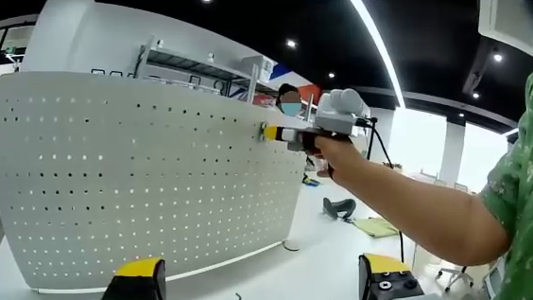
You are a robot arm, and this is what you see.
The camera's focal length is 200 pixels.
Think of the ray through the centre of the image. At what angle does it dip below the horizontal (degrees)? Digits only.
5
